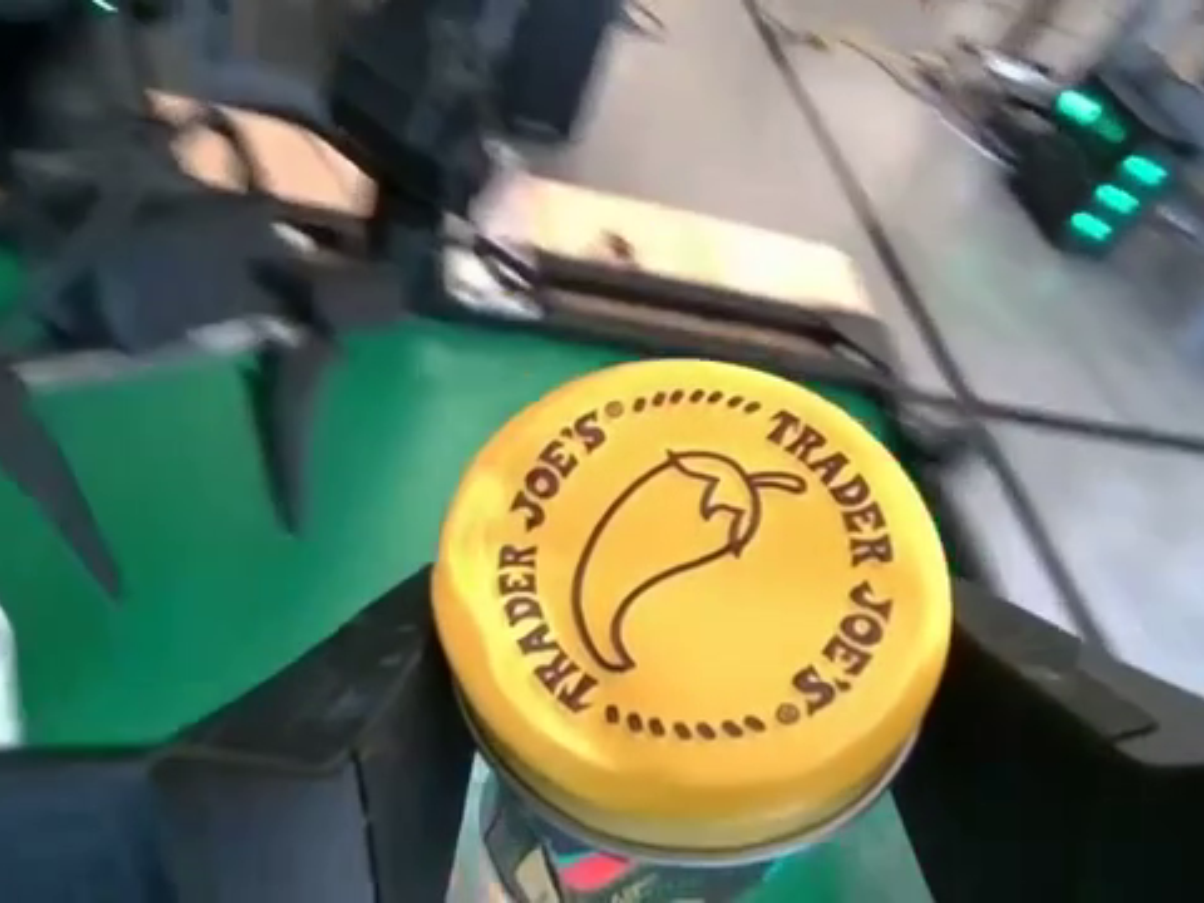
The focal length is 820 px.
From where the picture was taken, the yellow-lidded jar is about 7.5 cm away.
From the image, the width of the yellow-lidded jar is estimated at 4.7 cm.
